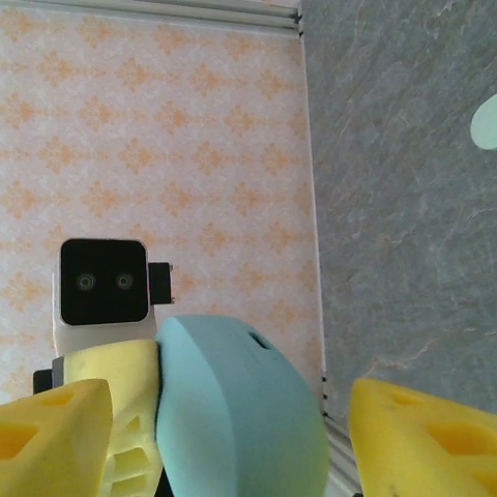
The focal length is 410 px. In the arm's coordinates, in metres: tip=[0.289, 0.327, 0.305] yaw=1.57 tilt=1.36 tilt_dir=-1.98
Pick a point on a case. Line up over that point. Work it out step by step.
Case: at (240, 425)
Where the gripper would land: (230, 397)
Offset right in the picture ~ 0.013 m
Offset up in the picture ~ 0.000 m
Picture right, in the arm's axes = (cos(yaw), sin(yaw)) = (cos(1.57), sin(1.57)) = (0.001, 1.000)
Picture up, in the arm's axes = (-sin(yaw), cos(yaw)) = (-1.000, 0.001)
Move = offset right * picture right + offset up * picture up = 0.013 * (0.001, 1.000) + 0.000 * (-1.000, 0.001) = (0.000, 0.013) m
Goal = tip + move = (0.289, 0.327) + (0.000, 0.013) = (0.289, 0.340) m
Distance to move = sqrt(0.000**2 + 0.013**2) = 0.013 m
Lined up already (within 0.02 m)? 0.013 < 0.02, so yes
